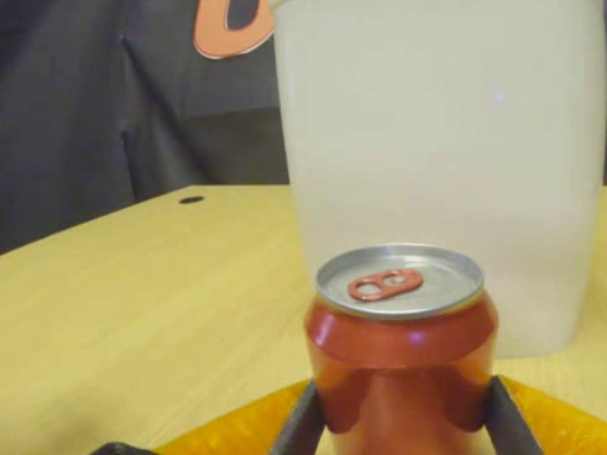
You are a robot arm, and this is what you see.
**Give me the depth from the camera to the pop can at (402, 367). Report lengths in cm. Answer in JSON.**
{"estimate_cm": 10.3}

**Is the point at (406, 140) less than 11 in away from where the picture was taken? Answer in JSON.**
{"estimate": true}

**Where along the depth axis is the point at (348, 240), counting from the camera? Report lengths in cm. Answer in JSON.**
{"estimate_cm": 25.1}

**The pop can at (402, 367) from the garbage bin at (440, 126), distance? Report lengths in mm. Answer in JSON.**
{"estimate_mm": 148}

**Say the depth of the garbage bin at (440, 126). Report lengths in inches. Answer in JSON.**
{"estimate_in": 7.7}

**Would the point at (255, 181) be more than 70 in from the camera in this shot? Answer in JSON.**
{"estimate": false}

